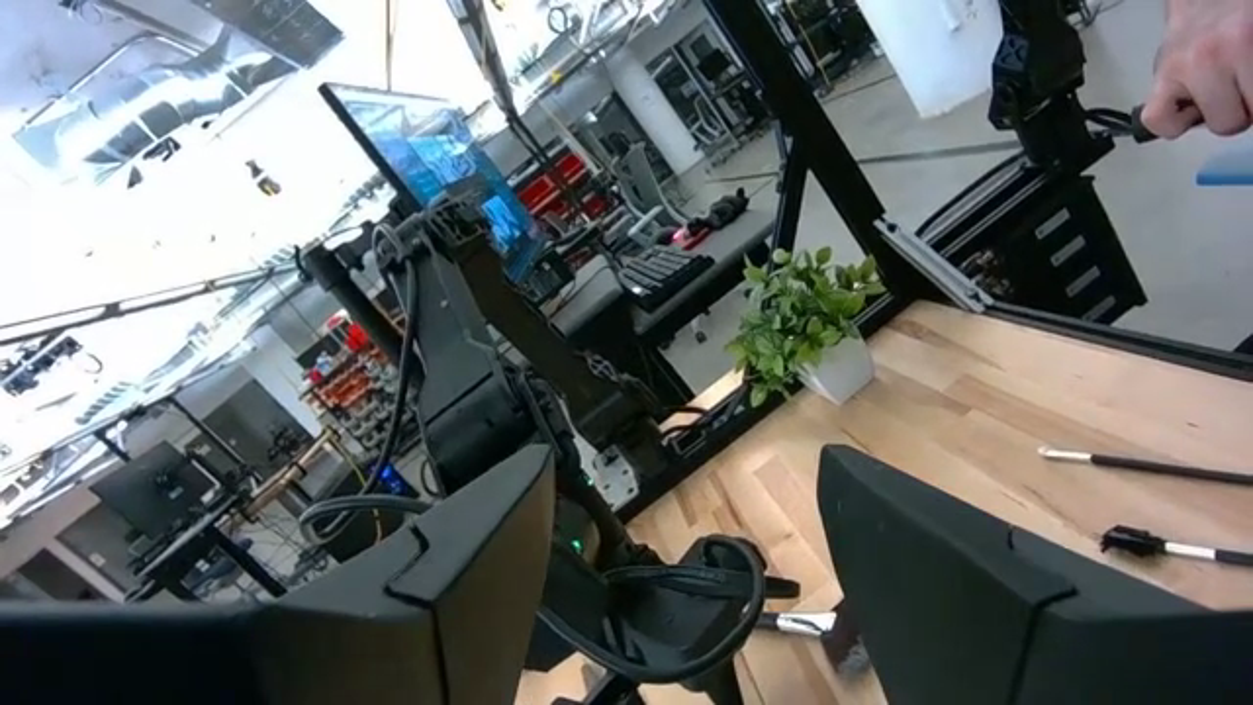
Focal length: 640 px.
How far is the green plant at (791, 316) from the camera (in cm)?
61.7
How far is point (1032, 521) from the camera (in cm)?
40.2
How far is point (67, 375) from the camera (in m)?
4.342
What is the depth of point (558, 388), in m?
0.666
